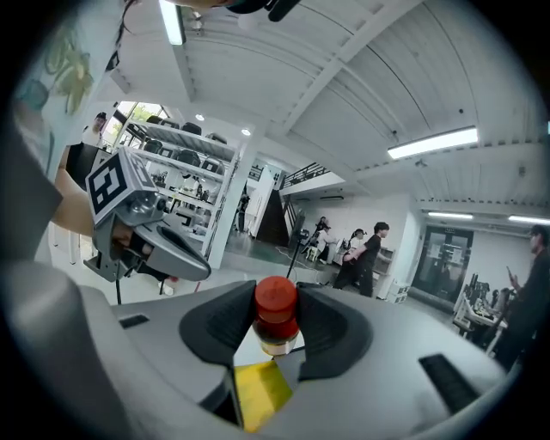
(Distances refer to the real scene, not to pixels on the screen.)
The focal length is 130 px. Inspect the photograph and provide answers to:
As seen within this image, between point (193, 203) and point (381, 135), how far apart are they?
296.5 cm

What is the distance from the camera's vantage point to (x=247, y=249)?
292.4 cm

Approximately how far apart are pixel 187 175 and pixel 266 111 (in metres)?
1.88

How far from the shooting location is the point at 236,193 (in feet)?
7.16

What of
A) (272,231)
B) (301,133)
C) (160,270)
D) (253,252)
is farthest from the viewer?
(272,231)

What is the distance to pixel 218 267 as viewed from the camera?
2164 millimetres

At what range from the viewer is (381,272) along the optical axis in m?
2.42

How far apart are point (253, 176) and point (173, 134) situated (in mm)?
6976

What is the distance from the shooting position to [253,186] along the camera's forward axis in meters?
8.10

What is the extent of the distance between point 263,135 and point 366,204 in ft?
11.95

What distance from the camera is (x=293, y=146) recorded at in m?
2.47

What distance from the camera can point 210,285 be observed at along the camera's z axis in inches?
63.36

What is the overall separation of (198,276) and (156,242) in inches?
2.53

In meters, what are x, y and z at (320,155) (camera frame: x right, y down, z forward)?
(0.989, -1.341, 2.560)

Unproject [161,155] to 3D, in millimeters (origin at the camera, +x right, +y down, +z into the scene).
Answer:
(-1709, -941, 1483)

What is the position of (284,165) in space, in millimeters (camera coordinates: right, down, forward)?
(585, -3388, 8127)

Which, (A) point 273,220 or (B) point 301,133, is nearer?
(B) point 301,133

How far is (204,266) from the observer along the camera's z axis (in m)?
0.15

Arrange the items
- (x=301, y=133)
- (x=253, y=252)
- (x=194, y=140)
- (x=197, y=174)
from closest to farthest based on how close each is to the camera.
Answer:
1. (x=194, y=140)
2. (x=197, y=174)
3. (x=301, y=133)
4. (x=253, y=252)

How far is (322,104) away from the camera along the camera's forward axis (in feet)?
4.78

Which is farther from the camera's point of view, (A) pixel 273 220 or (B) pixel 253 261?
(A) pixel 273 220

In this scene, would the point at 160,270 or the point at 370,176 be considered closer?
the point at 160,270

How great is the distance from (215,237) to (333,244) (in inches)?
139.02
